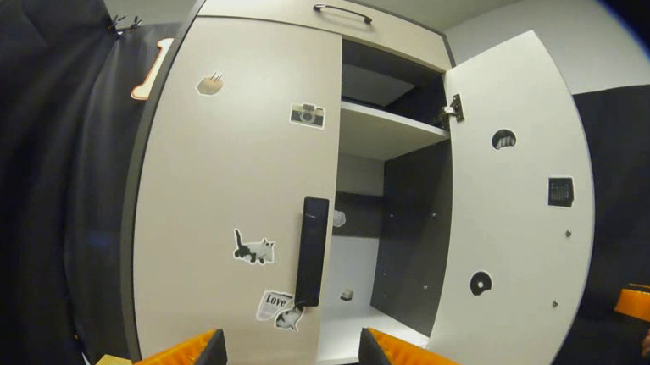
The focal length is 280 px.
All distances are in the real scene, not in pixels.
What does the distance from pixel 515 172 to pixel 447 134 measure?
0.622 feet

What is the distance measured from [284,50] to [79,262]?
862mm

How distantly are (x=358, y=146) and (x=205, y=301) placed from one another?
494 mm

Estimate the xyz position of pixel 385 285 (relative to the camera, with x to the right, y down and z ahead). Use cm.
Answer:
(16.0, 29.2, 63.1)

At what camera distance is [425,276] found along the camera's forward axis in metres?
0.489

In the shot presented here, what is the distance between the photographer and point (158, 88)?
29.7cm

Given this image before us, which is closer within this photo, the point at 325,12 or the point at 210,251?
the point at 210,251

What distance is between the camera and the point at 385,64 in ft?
1.660

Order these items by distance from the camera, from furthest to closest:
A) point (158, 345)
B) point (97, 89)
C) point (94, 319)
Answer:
point (97, 89), point (94, 319), point (158, 345)

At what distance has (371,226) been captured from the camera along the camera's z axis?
71.3cm

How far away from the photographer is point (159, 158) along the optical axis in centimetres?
28.5

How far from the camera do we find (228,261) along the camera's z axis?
11.66 inches

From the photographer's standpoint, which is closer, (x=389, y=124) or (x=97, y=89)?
(x=389, y=124)

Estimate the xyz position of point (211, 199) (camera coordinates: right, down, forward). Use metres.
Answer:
(-0.134, 0.021, 0.301)

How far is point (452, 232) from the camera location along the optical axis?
0.432 metres

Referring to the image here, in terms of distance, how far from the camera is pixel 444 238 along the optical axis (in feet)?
1.504

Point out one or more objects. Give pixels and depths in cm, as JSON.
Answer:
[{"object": "shoe cabinet", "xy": [293, 10], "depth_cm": 39.9}]

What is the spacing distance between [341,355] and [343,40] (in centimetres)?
61.7
